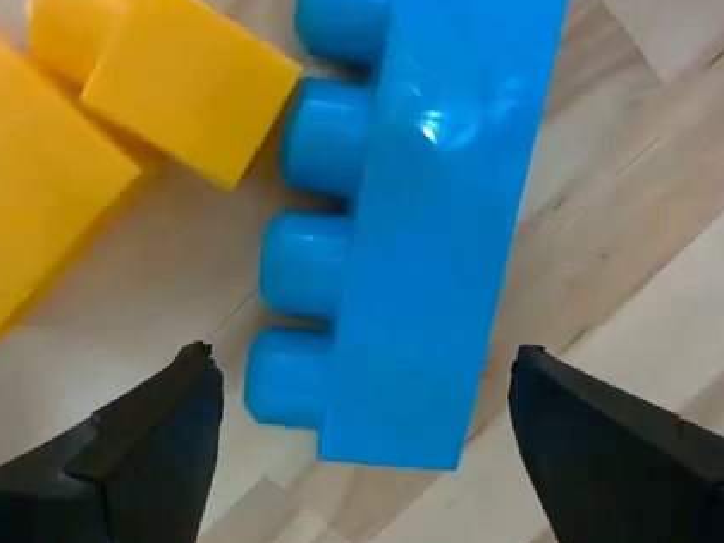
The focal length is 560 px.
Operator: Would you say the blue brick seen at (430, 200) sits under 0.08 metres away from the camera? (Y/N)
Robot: N.
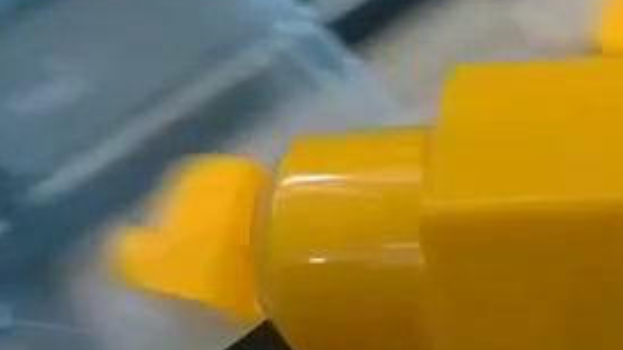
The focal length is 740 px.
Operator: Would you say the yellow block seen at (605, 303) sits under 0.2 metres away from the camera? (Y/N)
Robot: Y.
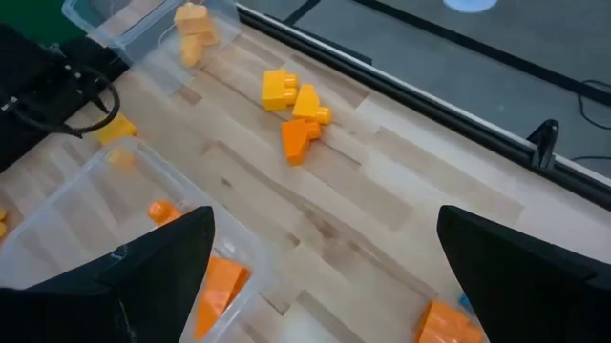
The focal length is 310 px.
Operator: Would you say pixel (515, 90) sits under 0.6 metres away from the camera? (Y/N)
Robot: N.
